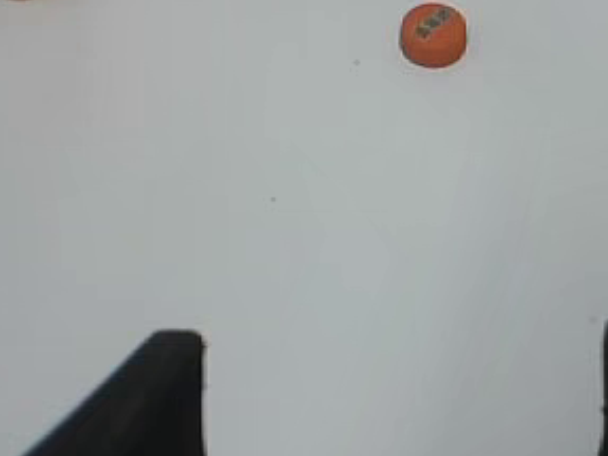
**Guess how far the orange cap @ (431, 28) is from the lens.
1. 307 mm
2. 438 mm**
2

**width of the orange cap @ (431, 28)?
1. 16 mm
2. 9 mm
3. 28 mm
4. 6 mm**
3

